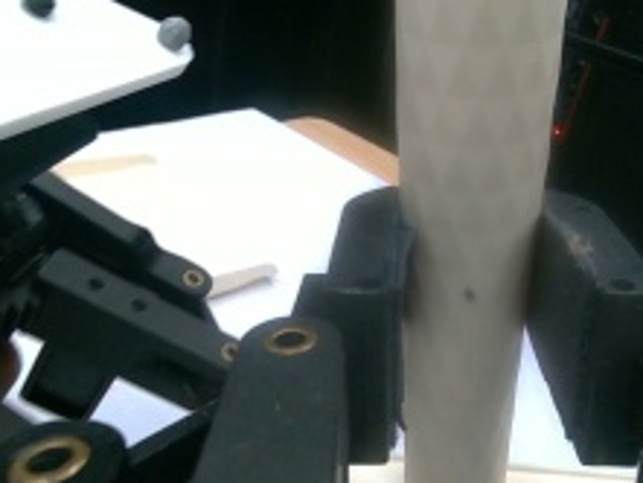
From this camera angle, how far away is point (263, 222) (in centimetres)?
47.8

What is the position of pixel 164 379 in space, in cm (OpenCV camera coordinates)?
(-3.7, 3.3, 16.1)

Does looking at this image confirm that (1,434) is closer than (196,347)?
Yes

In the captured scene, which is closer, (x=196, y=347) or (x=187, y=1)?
(x=196, y=347)

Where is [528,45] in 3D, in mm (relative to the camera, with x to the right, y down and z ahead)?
(26, -24, 75)

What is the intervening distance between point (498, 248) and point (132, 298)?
97 millimetres

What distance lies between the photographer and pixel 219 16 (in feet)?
4.582

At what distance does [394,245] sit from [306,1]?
1.548 m

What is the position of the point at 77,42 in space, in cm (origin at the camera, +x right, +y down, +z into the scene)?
(-4.2, -3.5, 11.6)

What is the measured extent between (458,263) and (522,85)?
26mm

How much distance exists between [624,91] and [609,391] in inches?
73.28

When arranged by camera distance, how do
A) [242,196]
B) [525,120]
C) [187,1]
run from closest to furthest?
[525,120] < [242,196] < [187,1]

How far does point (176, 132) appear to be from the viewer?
59.1cm

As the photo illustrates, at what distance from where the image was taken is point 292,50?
1.563 m

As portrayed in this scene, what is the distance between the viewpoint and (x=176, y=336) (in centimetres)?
15.5

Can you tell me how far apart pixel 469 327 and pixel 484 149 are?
0.027 m

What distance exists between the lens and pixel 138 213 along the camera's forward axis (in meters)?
0.461

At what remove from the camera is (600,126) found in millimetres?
1764

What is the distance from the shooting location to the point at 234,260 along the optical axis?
43.0 cm

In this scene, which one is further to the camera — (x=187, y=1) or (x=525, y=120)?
(x=187, y=1)

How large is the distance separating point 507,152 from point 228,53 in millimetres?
1458

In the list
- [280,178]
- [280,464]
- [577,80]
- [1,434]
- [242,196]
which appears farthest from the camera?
[577,80]

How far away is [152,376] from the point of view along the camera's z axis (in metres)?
0.161
